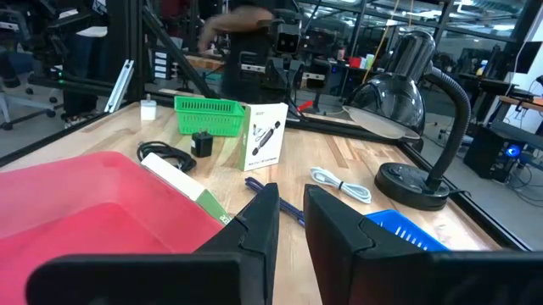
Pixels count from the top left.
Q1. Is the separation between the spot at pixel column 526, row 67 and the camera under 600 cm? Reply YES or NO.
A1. YES

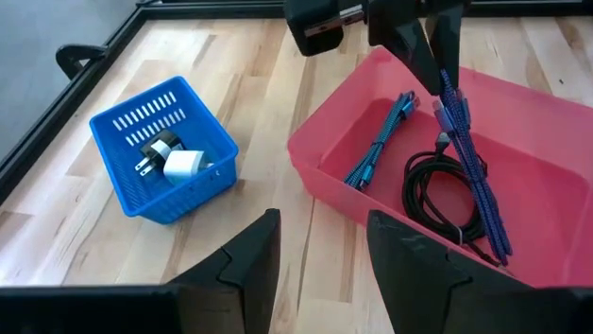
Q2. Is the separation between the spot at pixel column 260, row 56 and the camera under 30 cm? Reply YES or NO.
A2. NO

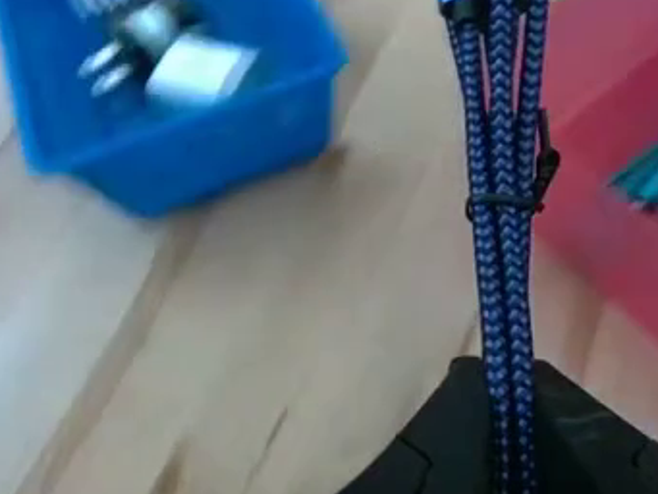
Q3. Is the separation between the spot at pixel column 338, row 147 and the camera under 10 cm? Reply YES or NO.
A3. NO

